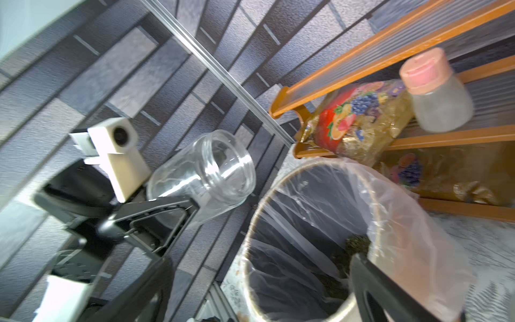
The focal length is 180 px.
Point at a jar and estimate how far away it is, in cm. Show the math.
Pixel: (210, 172)
Edges: (180, 151), (225, 211)
Size in pixels = sqrt((225 - 180)^2 + (211 - 151)^2) = 75 px
Real size: about 7.4 cm
Distance from the camera = focal length * real size / size in pixels = 180 * 7.4 / 75 = 17.8 cm
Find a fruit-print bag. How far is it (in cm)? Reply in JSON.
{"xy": [362, 115], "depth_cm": 36.9}
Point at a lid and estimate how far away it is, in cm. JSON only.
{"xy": [426, 70], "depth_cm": 24.0}
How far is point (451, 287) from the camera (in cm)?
16.0
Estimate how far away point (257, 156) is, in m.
0.917
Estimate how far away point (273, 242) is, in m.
0.344
